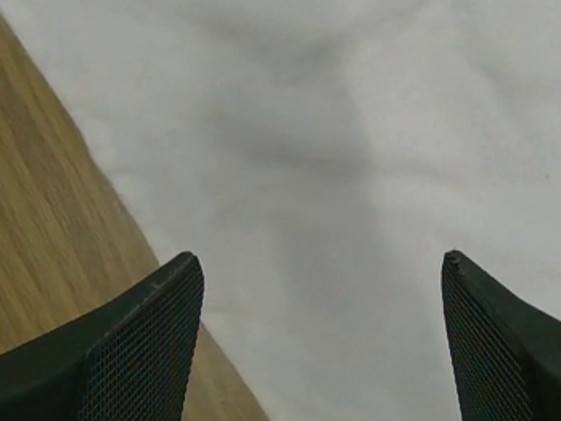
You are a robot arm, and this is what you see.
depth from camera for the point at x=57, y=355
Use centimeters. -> Roughly 9.2 cm from the viewpoint.
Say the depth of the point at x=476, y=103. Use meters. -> 0.197 m.
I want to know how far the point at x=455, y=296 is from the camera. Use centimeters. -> Roughly 12.9 cm.
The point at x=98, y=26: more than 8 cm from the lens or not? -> Yes.
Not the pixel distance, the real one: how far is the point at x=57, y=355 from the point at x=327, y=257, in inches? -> I get 5.1 in.
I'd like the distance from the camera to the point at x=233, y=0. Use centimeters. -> About 18.9 cm.
